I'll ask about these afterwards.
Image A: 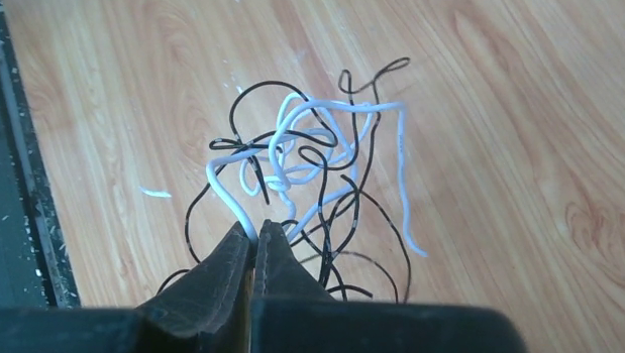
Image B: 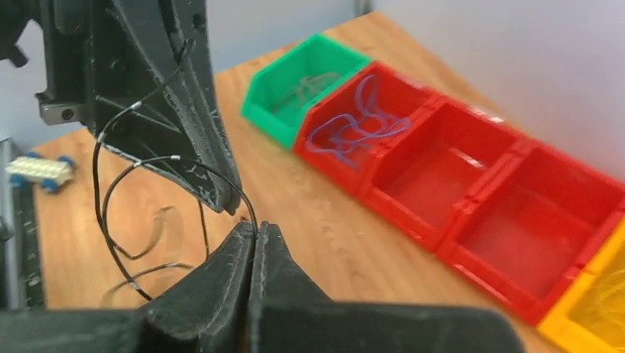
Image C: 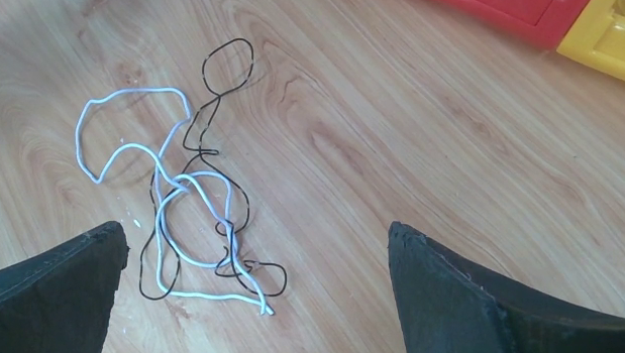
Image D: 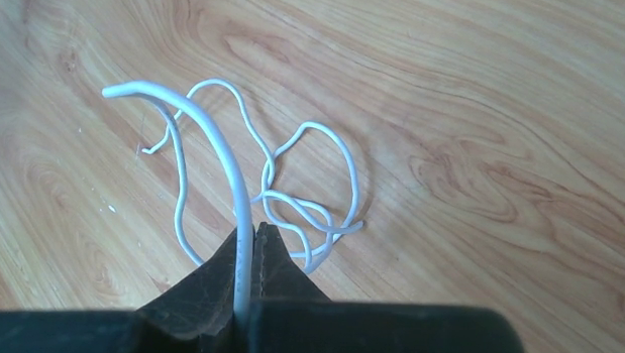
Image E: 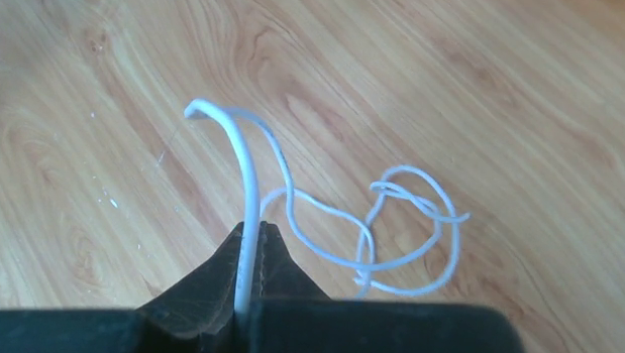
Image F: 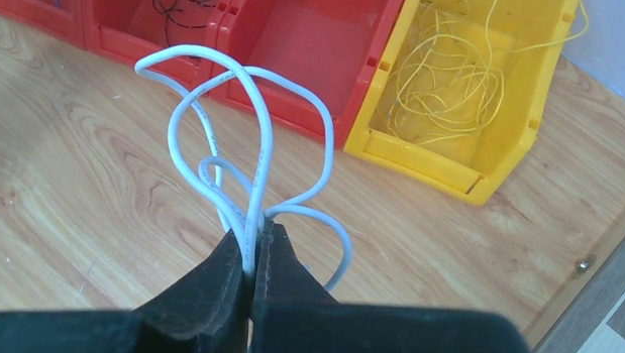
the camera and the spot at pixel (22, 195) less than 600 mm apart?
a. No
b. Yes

b

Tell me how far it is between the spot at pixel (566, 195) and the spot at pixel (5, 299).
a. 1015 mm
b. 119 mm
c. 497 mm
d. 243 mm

c

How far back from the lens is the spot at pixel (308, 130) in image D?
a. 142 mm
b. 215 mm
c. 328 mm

b

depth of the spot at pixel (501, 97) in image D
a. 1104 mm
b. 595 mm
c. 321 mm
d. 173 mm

d

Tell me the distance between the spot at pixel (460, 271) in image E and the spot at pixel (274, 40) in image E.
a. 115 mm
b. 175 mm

b

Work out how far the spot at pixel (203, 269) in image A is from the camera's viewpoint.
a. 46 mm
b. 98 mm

b

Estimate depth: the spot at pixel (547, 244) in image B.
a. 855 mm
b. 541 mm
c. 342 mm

b

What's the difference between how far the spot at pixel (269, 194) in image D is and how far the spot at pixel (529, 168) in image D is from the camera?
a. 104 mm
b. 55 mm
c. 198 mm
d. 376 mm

b

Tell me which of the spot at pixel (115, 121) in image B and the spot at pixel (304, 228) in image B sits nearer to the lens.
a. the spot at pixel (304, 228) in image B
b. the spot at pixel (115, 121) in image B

b

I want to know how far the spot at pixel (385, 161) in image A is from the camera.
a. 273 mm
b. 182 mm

a

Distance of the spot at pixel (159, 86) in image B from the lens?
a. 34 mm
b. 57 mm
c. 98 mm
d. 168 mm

d

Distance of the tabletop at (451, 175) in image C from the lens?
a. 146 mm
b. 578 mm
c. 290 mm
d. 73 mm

c

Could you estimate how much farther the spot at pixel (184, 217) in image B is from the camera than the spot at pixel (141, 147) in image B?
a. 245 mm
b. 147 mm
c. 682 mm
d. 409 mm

d

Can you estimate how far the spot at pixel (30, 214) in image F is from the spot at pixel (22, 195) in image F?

20 mm

